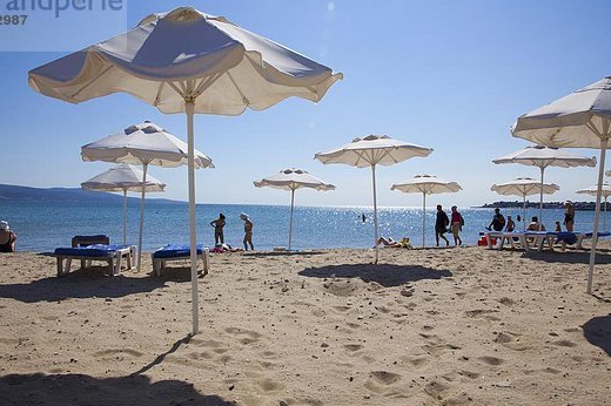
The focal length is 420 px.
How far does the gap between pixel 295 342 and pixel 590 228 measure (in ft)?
170

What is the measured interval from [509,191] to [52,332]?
55.2ft

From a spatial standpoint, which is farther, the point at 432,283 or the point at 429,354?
the point at 432,283

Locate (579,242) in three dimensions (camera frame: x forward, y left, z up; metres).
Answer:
(11.32, -7.33, -1.05)

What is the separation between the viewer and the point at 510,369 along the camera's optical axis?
3.19 m

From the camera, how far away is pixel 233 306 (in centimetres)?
497

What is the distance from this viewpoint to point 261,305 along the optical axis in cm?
504

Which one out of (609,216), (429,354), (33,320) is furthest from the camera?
(609,216)

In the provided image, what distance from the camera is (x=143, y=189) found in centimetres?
817

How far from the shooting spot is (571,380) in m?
2.98

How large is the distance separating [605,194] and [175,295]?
22605 millimetres

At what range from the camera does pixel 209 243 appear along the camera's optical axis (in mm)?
27954

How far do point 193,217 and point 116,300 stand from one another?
2.21 m

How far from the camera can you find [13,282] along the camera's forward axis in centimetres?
637

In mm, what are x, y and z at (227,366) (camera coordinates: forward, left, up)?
(3211, 596, -1248)

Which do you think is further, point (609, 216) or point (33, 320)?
point (609, 216)

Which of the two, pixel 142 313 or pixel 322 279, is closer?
pixel 142 313

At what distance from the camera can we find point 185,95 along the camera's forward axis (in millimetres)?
3865

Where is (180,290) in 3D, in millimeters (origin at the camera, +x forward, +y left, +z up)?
(6023, 1794, -1253)

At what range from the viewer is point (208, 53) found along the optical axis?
9.50 ft

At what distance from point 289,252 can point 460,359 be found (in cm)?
882

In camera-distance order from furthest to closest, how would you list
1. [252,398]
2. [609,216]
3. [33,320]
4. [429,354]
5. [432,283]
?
1. [609,216]
2. [432,283]
3. [33,320]
4. [429,354]
5. [252,398]

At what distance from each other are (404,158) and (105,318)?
23.9 feet
